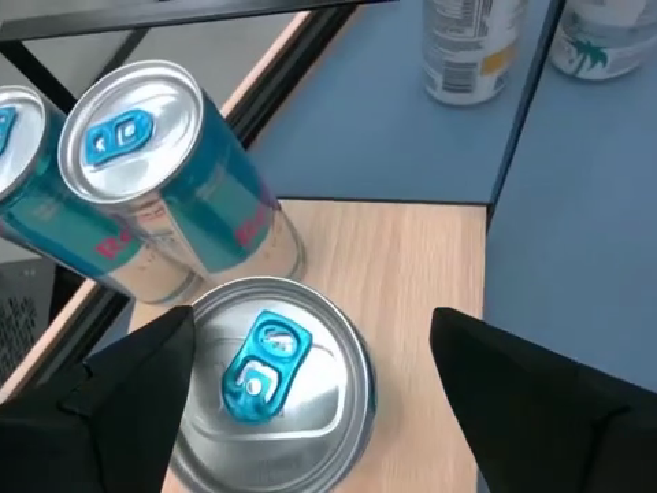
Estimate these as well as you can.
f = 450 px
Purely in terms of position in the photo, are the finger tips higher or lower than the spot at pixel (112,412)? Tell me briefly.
In the photo, the finger tips appear higher than the spot at pixel (112,412).
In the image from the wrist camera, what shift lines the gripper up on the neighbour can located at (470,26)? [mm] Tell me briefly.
96 millimetres to the right and 88 millimetres up, roughly.
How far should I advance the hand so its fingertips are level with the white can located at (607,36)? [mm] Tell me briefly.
179 millimetres along the approach axis.
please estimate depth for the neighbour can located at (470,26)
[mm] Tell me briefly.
That's 239 millimetres.
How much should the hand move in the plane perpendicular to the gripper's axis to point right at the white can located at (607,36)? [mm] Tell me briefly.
Just 178 millimetres to the right and 85 millimetres up.
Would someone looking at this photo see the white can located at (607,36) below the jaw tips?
No.
